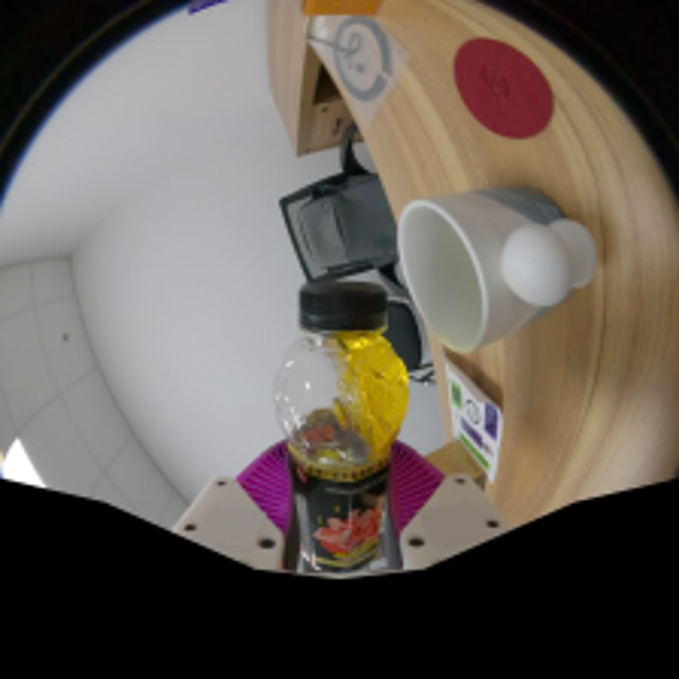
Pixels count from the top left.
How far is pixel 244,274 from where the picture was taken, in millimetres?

1378 mm, roughly.

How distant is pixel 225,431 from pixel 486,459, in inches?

My estimate is 67.2 in.

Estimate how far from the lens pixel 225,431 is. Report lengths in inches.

63.7 in, roughly.

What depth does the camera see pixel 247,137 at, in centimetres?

Pixel 247,137 sits about 114.1 cm away.

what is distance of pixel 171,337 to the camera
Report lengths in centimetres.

Close to 139.9 cm.

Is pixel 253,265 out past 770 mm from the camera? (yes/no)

yes

